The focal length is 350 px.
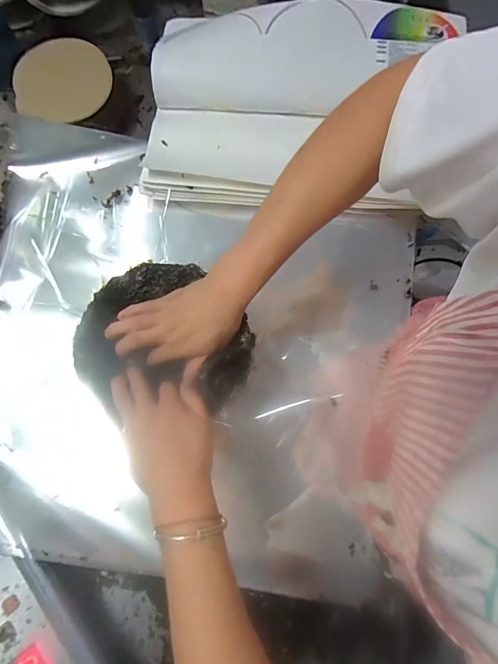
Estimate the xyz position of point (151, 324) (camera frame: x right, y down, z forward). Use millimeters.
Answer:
(-111, -7, 404)

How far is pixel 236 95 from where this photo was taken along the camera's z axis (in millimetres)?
595

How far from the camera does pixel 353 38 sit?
0.557 m

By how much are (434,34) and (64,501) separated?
0.865m

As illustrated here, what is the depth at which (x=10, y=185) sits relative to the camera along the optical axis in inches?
22.60

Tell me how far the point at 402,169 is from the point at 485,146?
0.058 m

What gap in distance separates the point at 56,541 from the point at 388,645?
0.461m

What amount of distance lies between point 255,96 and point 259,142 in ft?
0.328

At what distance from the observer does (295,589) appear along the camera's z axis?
0.438 m

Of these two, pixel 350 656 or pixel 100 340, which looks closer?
pixel 100 340

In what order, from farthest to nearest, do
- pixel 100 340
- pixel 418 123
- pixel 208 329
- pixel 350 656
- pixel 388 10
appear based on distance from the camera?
pixel 388 10 > pixel 350 656 > pixel 100 340 > pixel 208 329 > pixel 418 123

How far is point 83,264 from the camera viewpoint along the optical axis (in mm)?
532

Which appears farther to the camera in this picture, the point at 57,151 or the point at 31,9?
the point at 31,9

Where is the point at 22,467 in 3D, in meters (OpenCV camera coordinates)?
(-0.303, 0.182, 0.462)

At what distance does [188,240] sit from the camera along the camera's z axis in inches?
19.88

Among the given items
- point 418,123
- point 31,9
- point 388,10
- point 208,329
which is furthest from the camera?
point 31,9

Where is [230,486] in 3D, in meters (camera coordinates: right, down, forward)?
(-0.026, 0.222, 0.495)

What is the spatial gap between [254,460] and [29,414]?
0.328 metres

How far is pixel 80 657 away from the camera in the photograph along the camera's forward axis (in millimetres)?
387

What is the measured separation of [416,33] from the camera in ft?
1.852

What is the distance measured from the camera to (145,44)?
64.1 cm

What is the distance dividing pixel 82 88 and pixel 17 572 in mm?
684

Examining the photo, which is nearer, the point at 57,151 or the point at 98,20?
the point at 57,151
